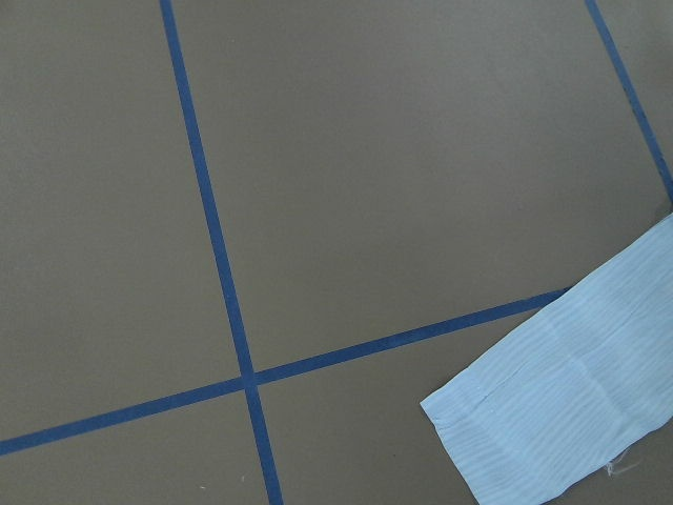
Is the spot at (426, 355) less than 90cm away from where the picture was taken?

yes

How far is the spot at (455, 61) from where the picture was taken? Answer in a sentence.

The depth is 44.7cm.

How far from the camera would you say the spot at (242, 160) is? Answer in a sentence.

It's about 41.3cm away.

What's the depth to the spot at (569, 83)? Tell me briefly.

About 45.0cm from the camera.

